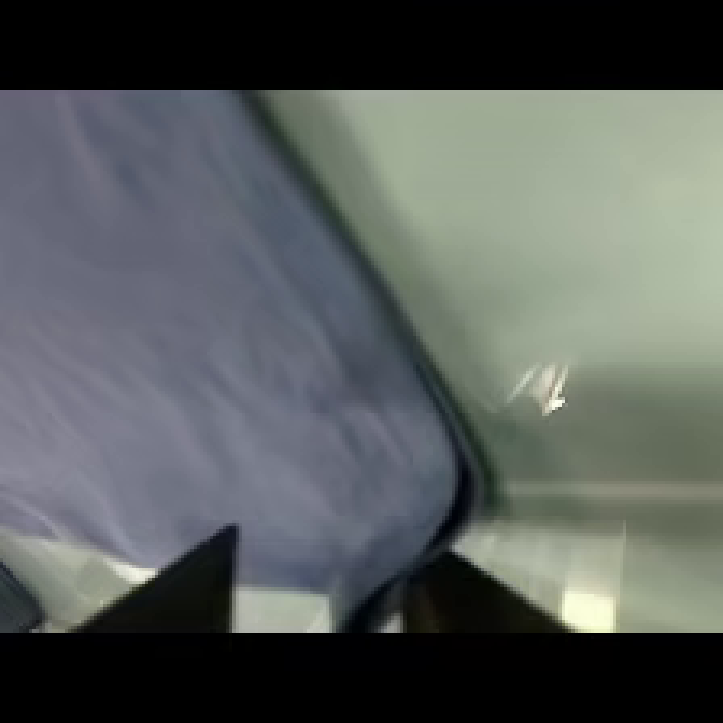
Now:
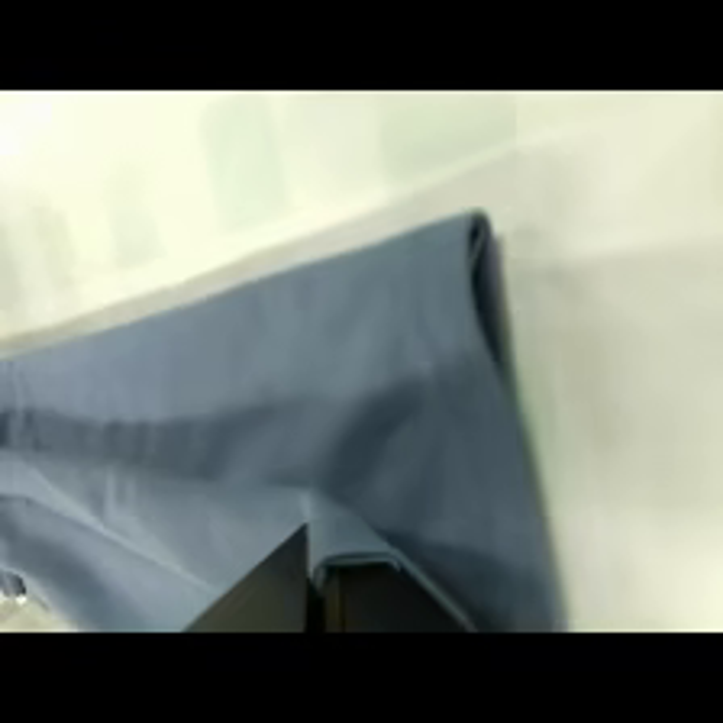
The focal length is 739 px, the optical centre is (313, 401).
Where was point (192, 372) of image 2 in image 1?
out of view
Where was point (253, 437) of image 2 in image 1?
out of view
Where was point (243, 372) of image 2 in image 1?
out of view
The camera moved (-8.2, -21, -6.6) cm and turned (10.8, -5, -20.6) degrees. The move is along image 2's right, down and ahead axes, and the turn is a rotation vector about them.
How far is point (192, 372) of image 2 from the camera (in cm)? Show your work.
In image 1: out of view, so can't triangulate
Estimated depth ≈ 27.0 cm
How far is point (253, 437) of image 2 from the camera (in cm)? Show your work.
In image 1: out of view, so can't triangulate
Estimated depth ≈ 24.9 cm
